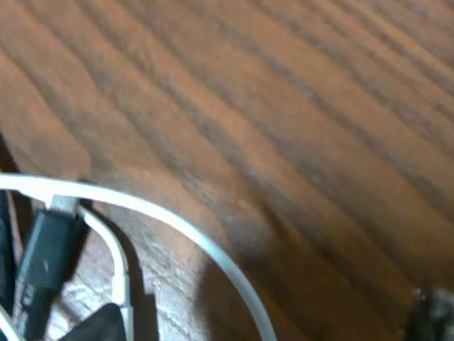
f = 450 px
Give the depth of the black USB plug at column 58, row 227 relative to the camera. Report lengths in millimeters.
121 millimeters.
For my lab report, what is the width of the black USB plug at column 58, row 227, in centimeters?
1.3 centimeters.
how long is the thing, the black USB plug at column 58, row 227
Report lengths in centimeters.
3.9 centimeters.
